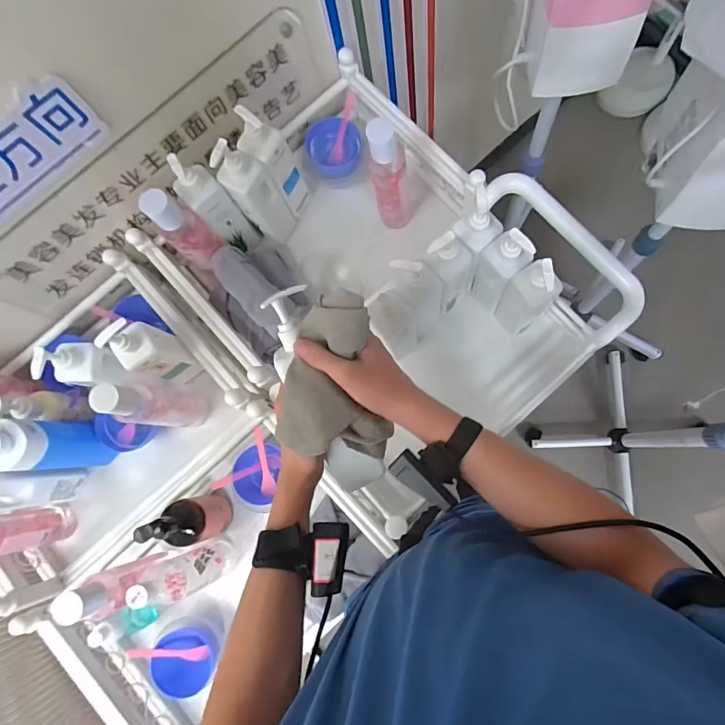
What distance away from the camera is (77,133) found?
2.013ft

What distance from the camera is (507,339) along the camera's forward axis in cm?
77.3

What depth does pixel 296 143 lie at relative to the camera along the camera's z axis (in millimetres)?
852

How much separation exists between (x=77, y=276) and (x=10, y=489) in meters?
0.340

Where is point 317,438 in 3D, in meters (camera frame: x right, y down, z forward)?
(-0.042, 0.077, 0.438)

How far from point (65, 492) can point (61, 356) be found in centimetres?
29.4

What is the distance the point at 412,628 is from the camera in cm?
28.6

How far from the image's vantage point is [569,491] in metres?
0.364

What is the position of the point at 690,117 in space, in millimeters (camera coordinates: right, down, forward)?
(474, -350, 609)

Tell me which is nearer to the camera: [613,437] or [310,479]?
[310,479]

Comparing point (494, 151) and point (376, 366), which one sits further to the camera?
point (494, 151)

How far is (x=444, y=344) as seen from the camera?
78.0 centimetres

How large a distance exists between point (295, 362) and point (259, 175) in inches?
15.87

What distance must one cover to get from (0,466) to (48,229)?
33.6 centimetres

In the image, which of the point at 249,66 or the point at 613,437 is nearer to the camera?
the point at 249,66

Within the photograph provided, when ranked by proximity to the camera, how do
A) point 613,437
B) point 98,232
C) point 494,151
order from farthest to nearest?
point 494,151, point 613,437, point 98,232

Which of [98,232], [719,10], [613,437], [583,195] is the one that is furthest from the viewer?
[583,195]

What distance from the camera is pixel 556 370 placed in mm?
712

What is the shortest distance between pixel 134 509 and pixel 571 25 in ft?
3.280

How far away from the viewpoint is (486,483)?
0.396 meters

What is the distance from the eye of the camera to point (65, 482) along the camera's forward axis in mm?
800

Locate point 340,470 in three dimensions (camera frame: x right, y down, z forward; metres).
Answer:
(-0.022, 0.123, 0.488)

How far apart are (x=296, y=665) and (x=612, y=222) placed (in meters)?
1.815
